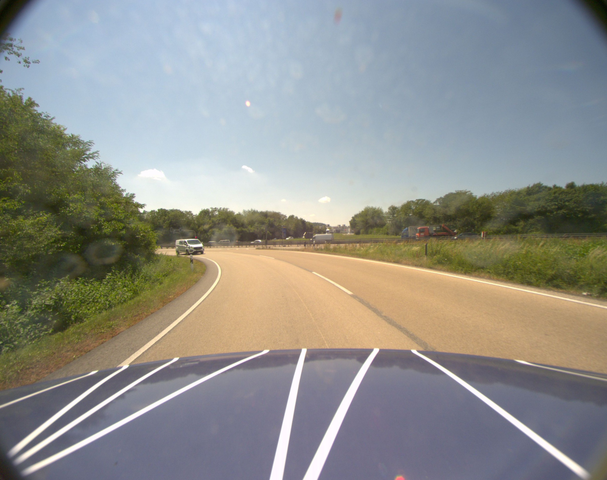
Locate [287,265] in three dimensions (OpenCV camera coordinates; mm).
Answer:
(-1068, 1395, 13031)

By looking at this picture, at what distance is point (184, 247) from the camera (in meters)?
26.8

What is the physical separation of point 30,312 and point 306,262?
1121cm

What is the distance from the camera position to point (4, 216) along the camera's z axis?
6014 millimetres

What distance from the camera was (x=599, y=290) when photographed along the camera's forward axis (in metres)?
4.52

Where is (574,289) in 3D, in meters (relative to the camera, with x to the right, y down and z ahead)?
(6.38, 1.10, 5.04)

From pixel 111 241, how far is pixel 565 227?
81.1 meters

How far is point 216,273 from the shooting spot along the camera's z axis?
12.0 meters

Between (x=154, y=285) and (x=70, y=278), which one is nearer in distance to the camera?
(x=70, y=278)

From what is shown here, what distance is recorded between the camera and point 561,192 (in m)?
50.4

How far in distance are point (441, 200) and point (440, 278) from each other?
3186 inches

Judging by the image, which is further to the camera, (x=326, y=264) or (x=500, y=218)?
(x=500, y=218)

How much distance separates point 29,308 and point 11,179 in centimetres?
515

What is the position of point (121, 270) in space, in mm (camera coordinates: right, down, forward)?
(-8197, 1240, 9516)

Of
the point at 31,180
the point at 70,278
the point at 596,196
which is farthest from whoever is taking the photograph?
the point at 596,196

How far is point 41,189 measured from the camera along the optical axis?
7.49 metres

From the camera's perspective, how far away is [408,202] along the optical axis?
79.9m

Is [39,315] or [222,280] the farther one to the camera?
[222,280]

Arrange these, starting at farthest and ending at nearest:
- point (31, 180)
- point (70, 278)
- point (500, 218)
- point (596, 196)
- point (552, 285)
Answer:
point (500, 218) → point (596, 196) → point (31, 180) → point (70, 278) → point (552, 285)

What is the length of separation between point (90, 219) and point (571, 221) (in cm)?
8127

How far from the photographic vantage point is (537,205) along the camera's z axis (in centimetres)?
5179

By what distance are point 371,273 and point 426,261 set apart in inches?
120

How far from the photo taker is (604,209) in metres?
46.2
